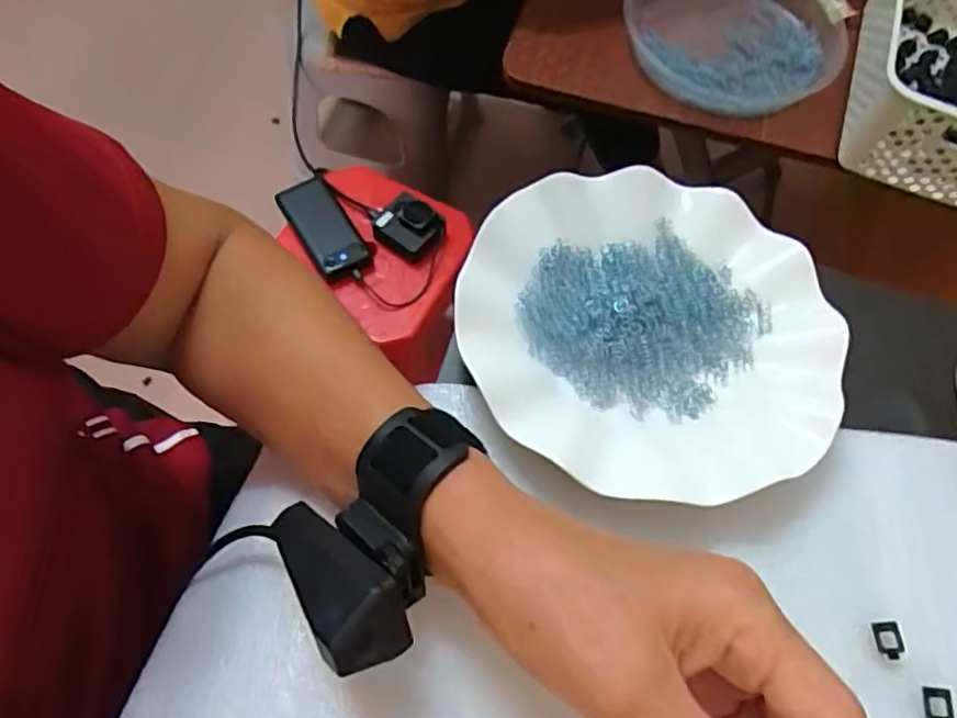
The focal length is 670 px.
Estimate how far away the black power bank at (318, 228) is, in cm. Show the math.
Edge pixels: (294, 185), (352, 273)
Actual size ≈ 14.4 cm
Apparent size = sqrt((352 - 294)^2 + (273 - 185)^2) = 105 px
Depth = focal length * actual size / apparent size = 670 * 14.4 / 105 = 91.9 cm
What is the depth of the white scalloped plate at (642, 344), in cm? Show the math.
Edge pixels: (455, 337), (849, 337)
Actual size ≈ 19.4 cm
Apparent size = 849 - 455 = 394 px
Depth = focal length * actual size / apparent size = 670 * 19.4 / 394 = 33.0 cm
